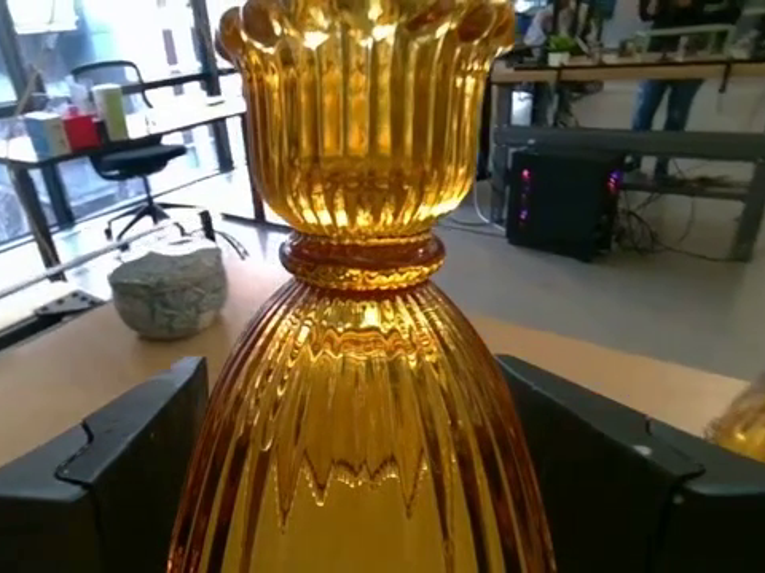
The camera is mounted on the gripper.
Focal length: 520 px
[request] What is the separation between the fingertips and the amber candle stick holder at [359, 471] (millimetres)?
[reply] 37 mm
